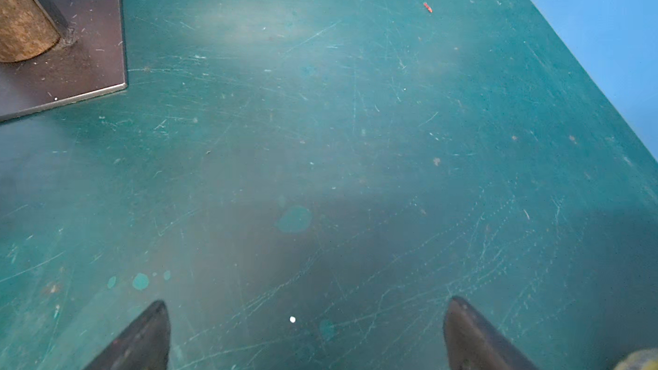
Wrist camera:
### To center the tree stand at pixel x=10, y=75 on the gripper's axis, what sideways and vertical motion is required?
Left: 8.9 in; up: 1.1 in

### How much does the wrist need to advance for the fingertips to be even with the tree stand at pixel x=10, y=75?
7.0 in

